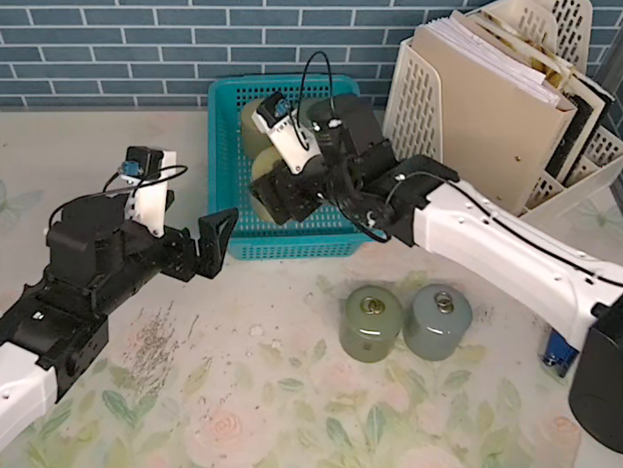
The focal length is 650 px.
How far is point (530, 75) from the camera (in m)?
0.852
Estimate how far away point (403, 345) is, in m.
0.939
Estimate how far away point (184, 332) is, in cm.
95.0
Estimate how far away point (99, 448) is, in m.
0.848
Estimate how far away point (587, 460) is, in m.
0.583
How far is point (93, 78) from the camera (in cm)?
122.6
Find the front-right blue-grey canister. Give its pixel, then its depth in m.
(439, 313), 0.875 m
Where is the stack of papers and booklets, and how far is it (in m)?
(498, 50), 0.886 m
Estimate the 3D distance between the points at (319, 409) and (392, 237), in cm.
35.6
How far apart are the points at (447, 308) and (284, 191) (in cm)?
29.7
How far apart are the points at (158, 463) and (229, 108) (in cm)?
58.3
